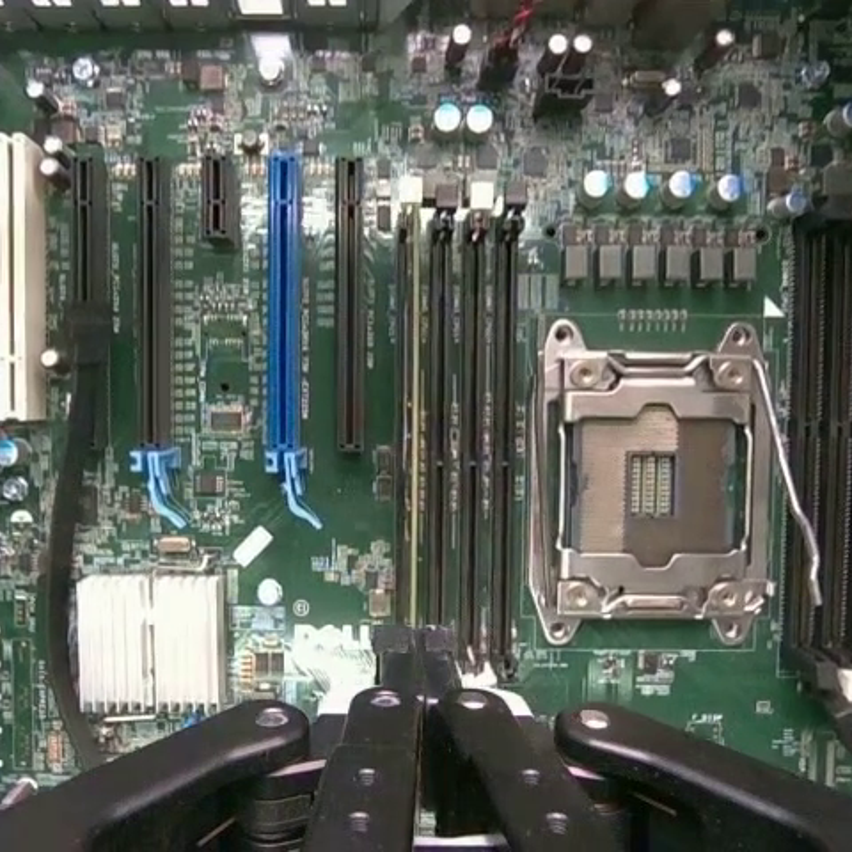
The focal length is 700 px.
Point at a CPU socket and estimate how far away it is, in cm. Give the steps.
Pixel: (650, 442)
Edges: (650, 354), (650, 618)
Size in pixels = 618 − 354 = 264 px
True size ≈ 8.3 cm
Distance from the camera = focal length × true size ÷ size in pixels = 700 × 8.3 ÷ 264 = 22.0 cm
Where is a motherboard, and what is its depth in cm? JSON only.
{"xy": [513, 327], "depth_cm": 22.0}
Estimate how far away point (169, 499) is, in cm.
22.4
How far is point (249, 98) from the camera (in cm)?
22.0
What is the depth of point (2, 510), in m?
0.226
